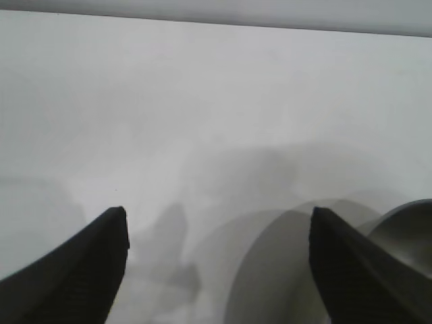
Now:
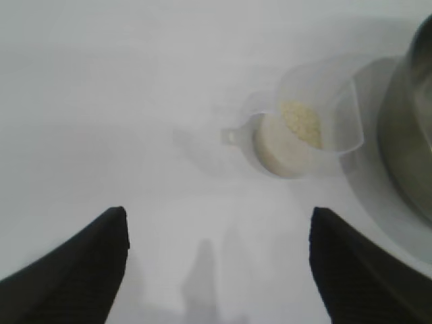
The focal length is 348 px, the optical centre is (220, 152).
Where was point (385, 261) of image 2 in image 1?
on the gripper
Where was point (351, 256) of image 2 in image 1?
on the gripper
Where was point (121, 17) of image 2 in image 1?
out of view
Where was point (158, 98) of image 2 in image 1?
out of view
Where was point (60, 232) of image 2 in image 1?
out of view
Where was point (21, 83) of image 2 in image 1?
out of view
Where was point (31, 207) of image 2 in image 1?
out of view
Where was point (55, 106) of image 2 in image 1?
out of view
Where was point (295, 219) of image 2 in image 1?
out of view
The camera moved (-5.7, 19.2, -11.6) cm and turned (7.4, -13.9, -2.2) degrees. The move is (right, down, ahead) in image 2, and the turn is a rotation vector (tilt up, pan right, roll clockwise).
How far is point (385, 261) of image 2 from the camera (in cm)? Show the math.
Same point in image 1: it moves with the camera, so can't triangulate
Depth by eye ≈ 8.6 cm
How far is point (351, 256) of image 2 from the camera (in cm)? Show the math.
Same point in image 1: it moves with the camera, so can't triangulate
Depth by eye ≈ 9.1 cm
